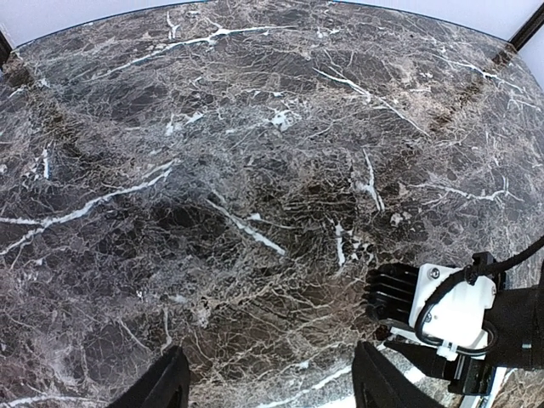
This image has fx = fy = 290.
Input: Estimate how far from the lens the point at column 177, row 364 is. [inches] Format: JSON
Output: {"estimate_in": 3.1}
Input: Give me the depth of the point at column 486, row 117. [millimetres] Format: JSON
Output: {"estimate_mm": 359}
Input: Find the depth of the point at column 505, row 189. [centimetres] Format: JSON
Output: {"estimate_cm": 31.7}
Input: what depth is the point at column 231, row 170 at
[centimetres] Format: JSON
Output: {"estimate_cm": 27.7}
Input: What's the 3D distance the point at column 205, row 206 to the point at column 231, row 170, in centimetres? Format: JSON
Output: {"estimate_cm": 4.3}
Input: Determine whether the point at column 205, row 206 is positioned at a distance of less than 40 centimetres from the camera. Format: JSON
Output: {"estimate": true}
